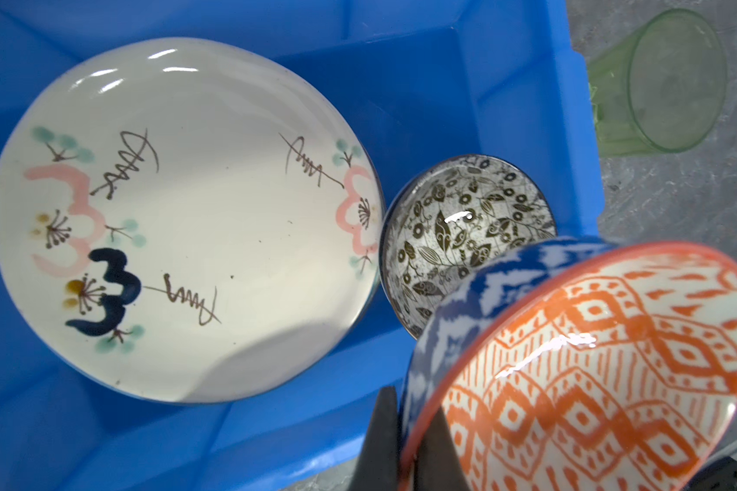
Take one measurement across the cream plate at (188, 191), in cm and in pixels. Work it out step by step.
Physical span ≈ 19.7 cm
Edge pixels: (173, 401), (197, 39)
Apparent span = √((197 − 173)² + (401 − 39)²) = 363 px
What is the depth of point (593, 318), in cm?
12.6
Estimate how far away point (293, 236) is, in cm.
20.1
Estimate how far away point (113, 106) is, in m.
0.162
